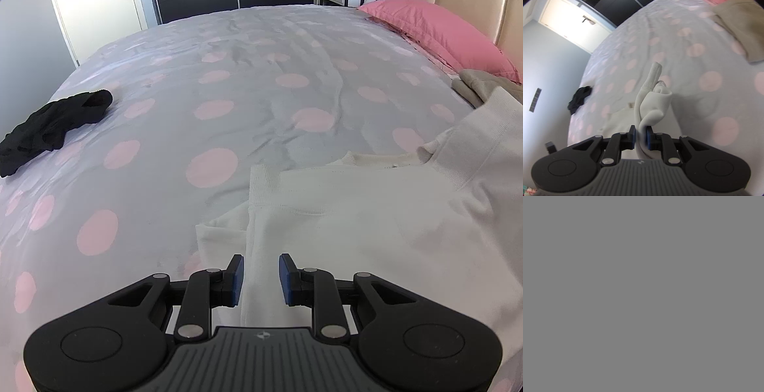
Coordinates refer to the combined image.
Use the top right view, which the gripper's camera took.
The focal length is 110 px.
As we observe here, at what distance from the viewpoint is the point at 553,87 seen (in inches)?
58.49

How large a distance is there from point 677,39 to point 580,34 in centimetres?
246.2

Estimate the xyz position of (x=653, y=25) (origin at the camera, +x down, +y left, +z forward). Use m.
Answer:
(-0.507, -0.078, 0.622)

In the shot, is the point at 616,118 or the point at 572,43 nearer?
the point at 616,118

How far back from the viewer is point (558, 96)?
5.067ft

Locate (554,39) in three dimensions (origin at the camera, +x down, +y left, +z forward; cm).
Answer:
(-138.0, 191.9, 161.4)

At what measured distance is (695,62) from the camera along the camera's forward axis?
0.332 metres

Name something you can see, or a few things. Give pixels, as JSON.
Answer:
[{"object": "beige garment", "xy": [741, 28]}]

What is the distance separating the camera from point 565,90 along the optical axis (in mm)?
1683

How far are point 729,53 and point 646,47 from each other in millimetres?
416

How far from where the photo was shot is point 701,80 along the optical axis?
0.298m

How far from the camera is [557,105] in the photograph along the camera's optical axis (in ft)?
4.905

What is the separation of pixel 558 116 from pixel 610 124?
1.568 metres

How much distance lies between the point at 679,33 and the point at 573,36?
258.2 centimetres

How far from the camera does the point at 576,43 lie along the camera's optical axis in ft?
6.896

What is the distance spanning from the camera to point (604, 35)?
207.3cm

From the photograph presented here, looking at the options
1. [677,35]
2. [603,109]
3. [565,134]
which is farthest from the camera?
[565,134]

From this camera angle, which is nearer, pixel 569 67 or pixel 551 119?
pixel 551 119
